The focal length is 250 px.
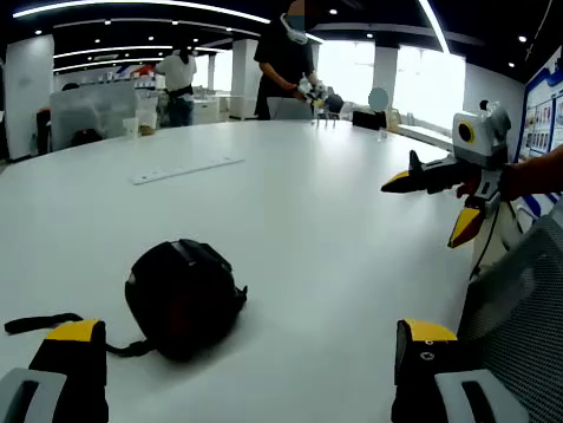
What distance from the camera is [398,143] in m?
1.341

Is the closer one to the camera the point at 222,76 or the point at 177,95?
the point at 177,95

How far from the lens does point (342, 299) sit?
25.7cm

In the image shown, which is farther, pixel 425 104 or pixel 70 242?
pixel 425 104

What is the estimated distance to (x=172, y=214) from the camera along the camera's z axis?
14.72 inches

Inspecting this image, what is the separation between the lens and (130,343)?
0.167m

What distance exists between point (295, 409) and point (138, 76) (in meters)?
6.758

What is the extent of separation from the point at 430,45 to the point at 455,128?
5.712 metres

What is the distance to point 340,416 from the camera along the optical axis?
14.1 centimetres

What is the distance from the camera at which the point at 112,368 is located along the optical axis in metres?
0.141

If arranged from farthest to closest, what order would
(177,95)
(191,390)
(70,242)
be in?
(177,95) > (70,242) > (191,390)

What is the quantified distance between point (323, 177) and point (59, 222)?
1.887 ft

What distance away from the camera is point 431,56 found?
3.878 m

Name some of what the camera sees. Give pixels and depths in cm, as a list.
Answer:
- tape measure (183, 297): 15.2 cm
- power strip (182, 171): 54.0 cm

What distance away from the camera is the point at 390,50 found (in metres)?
4.415

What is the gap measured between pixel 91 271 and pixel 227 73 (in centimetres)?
670.6

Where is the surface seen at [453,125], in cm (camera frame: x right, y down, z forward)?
(23.0, -11.0, 25.7)

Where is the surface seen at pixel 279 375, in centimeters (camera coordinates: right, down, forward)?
(0.1, 13.4, 17.3)
